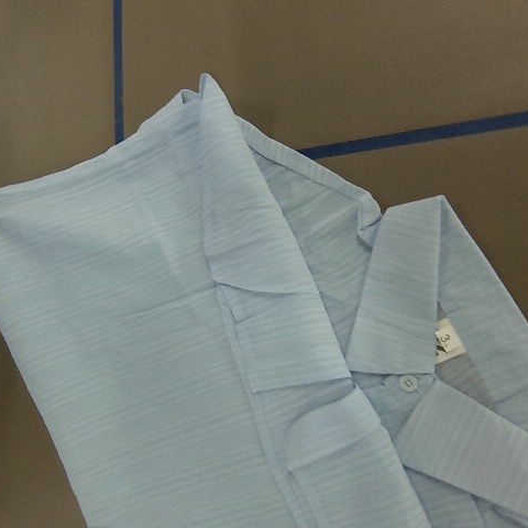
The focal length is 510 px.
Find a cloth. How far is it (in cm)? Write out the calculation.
Location: (182, 286)
Edge pixels: (58, 451), (480, 254)
Size in the image = √((480 − 58)² + (451 − 254)²) = 466 px
Real size ≈ 35.0 cm
Distance = focal length × real size / size in the image = 510 × 35.0 / 466 = 38.3 cm
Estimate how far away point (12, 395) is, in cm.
49.6
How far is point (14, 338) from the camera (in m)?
0.432
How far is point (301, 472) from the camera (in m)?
0.348
